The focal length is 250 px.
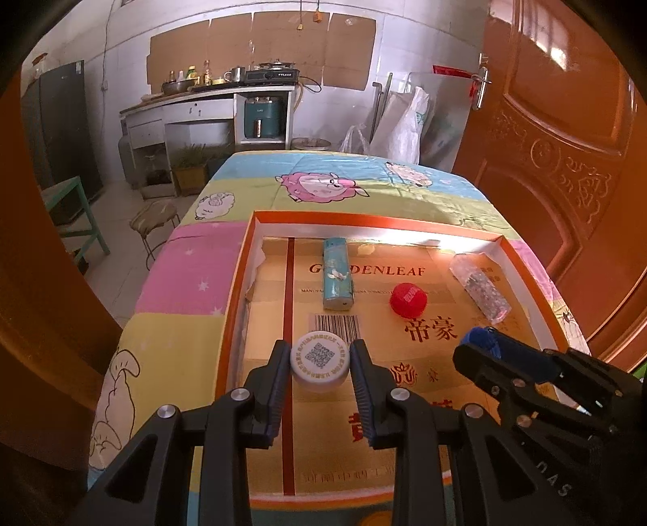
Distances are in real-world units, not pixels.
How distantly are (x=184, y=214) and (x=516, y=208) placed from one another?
1.687m

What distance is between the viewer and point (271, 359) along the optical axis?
0.336 ft

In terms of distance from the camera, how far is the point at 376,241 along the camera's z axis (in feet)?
0.829

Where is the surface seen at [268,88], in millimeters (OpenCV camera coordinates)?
(-293, -1075, 1034)

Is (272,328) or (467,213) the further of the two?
(467,213)

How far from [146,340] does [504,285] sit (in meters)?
0.358

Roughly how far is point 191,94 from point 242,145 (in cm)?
50.4

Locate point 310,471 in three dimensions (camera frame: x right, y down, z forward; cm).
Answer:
(-0.6, 10.8, 11.3)

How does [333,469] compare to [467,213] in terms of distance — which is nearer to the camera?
[333,469]

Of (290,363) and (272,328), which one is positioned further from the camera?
(272,328)

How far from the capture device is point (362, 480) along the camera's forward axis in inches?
4.32

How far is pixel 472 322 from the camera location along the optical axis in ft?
0.625

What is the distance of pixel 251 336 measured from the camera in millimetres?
165

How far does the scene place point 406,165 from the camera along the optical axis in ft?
1.527

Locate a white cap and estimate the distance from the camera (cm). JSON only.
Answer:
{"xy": [320, 361], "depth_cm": 11.3}

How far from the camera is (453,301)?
0.675 feet

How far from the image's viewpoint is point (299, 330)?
6.72 inches

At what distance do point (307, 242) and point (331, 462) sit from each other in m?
0.193
